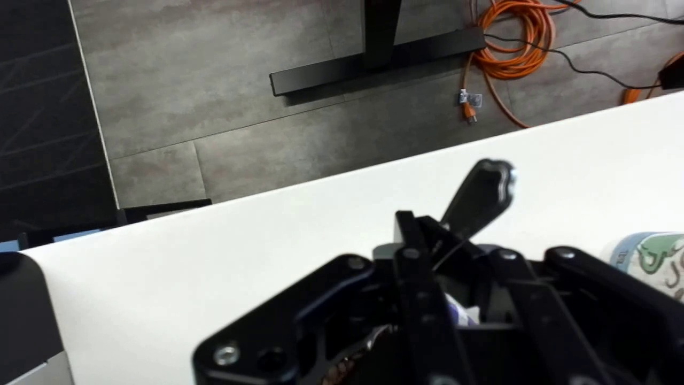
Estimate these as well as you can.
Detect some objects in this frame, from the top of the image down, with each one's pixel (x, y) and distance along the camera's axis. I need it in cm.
- black metal table leg: [380, 17]; 73.0 cm
- orange extension cord: [538, 28]; 110.5 cm

